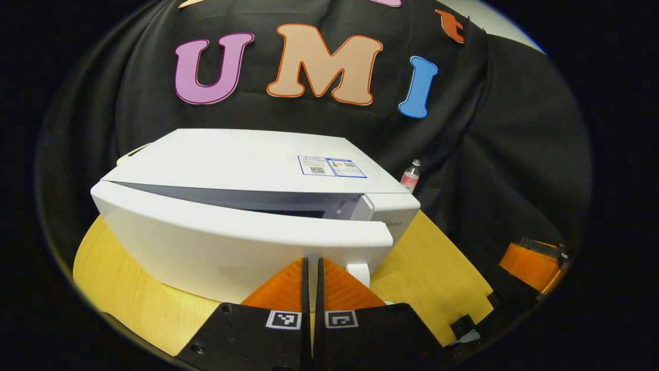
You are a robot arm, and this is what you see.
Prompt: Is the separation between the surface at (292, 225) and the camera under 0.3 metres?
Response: yep

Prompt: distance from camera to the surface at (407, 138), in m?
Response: about 0.628 metres

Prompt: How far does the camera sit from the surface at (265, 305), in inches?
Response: about 3.0 inches

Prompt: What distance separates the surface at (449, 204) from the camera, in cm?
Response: about 79.3 centimetres

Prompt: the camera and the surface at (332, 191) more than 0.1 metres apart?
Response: yep

